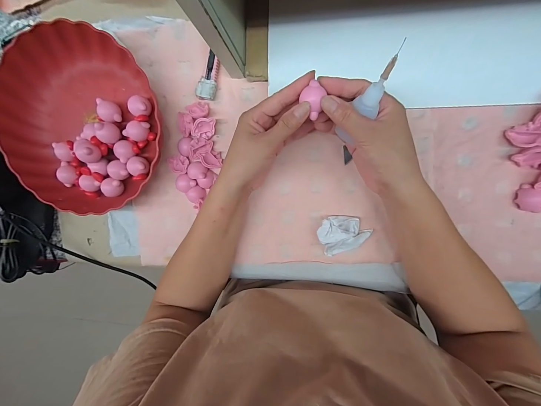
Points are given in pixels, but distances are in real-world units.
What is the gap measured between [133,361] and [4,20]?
0.58 metres

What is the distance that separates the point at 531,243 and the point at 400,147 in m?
0.23

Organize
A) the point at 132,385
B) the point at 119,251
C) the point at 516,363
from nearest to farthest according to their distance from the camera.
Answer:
the point at 132,385, the point at 516,363, the point at 119,251

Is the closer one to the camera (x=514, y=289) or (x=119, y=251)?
(x=514, y=289)

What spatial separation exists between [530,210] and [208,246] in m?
0.40

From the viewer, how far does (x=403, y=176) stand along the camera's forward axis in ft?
0.76

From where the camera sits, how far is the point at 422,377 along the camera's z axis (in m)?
0.18

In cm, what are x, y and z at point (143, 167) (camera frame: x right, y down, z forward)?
(-18.1, -5.0, 33.3)

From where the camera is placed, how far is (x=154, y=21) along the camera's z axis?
334 mm

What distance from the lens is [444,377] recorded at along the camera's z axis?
0.19 m

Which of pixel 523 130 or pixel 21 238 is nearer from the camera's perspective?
pixel 523 130

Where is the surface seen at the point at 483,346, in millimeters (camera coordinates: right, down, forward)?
(220, 148, 242)

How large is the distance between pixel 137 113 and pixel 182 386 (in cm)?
32.5

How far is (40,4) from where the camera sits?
14.61 inches

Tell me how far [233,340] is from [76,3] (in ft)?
1.78

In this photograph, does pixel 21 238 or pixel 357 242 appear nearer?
pixel 357 242

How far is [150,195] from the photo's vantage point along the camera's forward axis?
36.7 cm

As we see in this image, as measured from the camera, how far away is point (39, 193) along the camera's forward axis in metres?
0.35

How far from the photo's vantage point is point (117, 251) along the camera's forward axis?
1.252 feet

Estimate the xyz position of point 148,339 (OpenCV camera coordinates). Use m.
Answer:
(-0.128, 0.144, 0.246)

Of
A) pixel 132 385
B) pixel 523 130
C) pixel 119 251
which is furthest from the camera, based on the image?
pixel 119 251

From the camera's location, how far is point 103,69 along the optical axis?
34.4cm

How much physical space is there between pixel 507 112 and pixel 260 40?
1.053 ft
